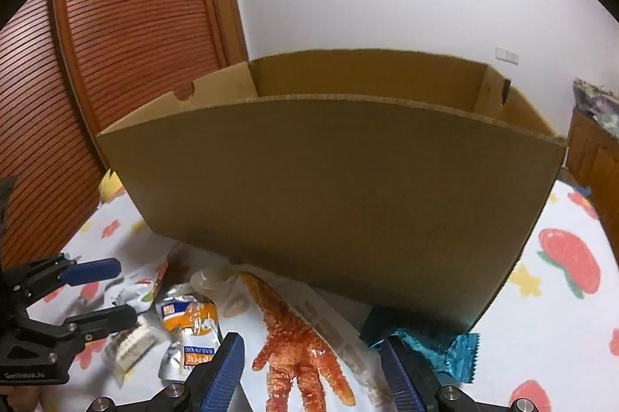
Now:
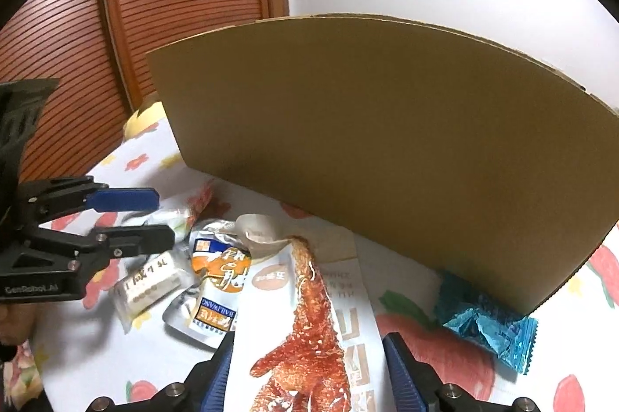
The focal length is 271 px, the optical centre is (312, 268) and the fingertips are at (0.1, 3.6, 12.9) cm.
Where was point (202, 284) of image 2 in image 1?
[180, 337]
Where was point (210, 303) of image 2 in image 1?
[192, 348]
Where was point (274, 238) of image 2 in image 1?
[224, 280]
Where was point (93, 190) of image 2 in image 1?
[66, 268]
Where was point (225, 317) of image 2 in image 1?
[207, 355]
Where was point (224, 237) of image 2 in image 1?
[182, 297]
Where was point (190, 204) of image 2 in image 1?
[157, 272]
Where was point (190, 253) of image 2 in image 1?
[161, 318]
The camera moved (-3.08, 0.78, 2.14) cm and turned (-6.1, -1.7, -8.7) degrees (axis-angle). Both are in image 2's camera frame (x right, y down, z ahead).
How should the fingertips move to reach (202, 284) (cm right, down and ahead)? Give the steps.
In image 1: (180, 337)
Lens distortion: too large to triangulate
Estimated depth ≈ 13.2 cm
Right of the camera ≈ -5.7 cm
Down from the camera ≈ 0.9 cm
From the fingertips = (right, down, depth) - fingertips = (-5.7, 0.9, 13.2) - (0.1, 3.6, 12.9) = (-5.8, -2.7, 0.3) cm
Between the fingers? no
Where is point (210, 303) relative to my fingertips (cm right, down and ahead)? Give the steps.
In image 1: (192, 348)
Lens distortion: too large to triangulate
Estimated depth ≈ 12.8 cm
Right of the camera ≈ -5.1 cm
Down from the camera ≈ 1.8 cm
From the fingertips = (right, down, depth) - fingertips = (-5.1, 1.8, 12.8) - (0.1, 3.6, 12.9) = (-5.2, -1.8, -0.1) cm
Between the fingers? no
